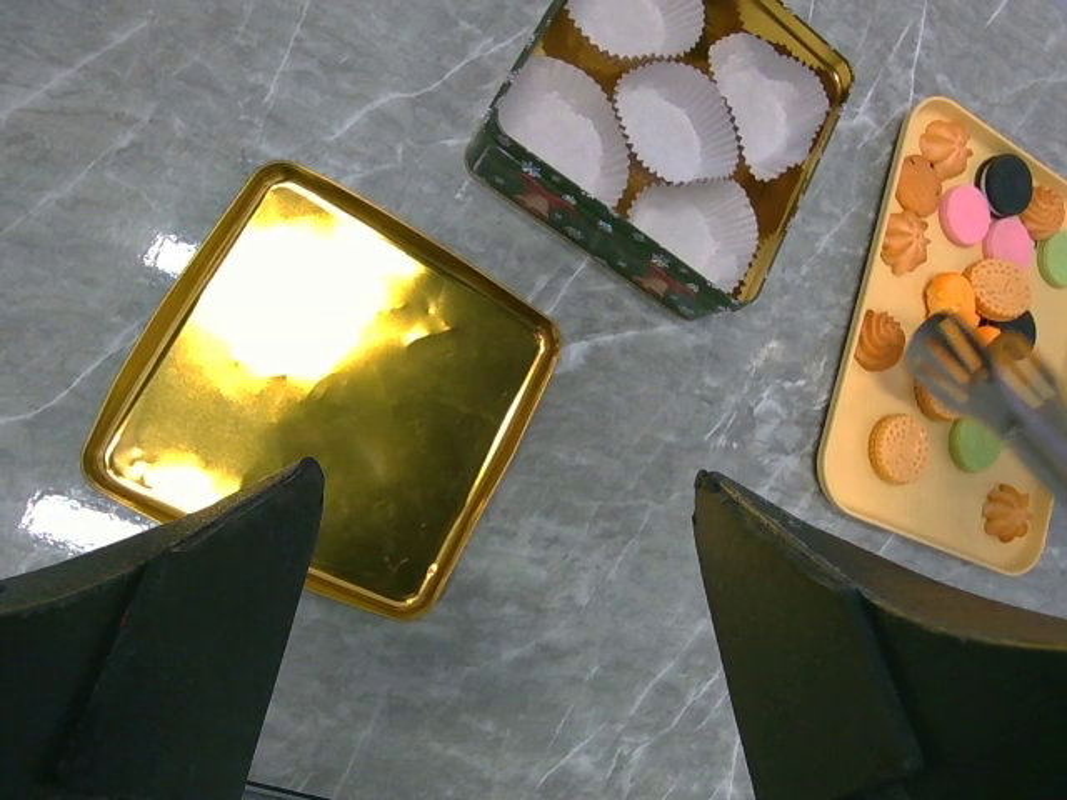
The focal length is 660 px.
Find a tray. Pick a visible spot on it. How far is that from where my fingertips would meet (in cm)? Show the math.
Where the fingertips would meet: at (504, 482), depth ~ 14.9 cm
Tray: at (320, 332), depth ~ 32.4 cm
Forward = object depth - fingertip depth = 32.4 - 14.9 = 17.5 cm
Right of the fingertips ~ -9.9 cm
Down from the fingertips ~ -5.3 cm
Straight-line distance = sqrt(forward**2 + right**2 + down**2) = sqrt(17.5**2 + (-9.9)**2 + (-5.3)**2) = 20.8 cm
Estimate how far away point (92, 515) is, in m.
0.290
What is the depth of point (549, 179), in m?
0.320
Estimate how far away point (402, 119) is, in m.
0.343
